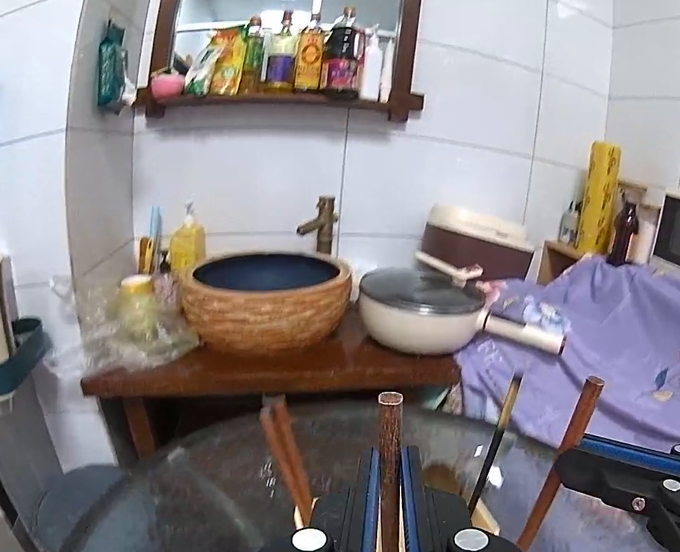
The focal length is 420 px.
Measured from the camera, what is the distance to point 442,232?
41.71 inches

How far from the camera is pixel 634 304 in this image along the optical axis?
88.2 centimetres

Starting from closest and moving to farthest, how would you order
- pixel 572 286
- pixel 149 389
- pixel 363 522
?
pixel 363 522 < pixel 149 389 < pixel 572 286

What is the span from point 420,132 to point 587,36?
0.752 metres

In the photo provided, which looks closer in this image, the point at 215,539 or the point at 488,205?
the point at 215,539

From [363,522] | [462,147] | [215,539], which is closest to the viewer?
[363,522]

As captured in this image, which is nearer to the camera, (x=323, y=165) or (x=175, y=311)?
(x=175, y=311)

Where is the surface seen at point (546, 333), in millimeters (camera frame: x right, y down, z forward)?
(428, 111, 800)

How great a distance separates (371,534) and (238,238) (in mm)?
1146

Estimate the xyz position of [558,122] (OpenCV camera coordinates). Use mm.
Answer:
(694, -543, 1205)

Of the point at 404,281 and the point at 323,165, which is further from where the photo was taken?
the point at 323,165

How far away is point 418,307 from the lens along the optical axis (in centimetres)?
82.5

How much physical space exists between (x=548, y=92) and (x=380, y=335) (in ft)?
3.236

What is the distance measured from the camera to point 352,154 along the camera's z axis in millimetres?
1158

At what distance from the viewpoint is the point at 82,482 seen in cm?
76.4

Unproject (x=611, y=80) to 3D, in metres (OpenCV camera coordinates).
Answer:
(0.917, -0.752, 1.165)

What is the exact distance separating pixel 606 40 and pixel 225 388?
1622 millimetres

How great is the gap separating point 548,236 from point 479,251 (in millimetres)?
474

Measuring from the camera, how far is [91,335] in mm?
750

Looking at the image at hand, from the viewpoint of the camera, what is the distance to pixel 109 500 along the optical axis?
0.439 m

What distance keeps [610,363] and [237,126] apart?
1102mm

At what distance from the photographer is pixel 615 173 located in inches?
42.22

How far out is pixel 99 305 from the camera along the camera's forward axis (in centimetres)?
76.9
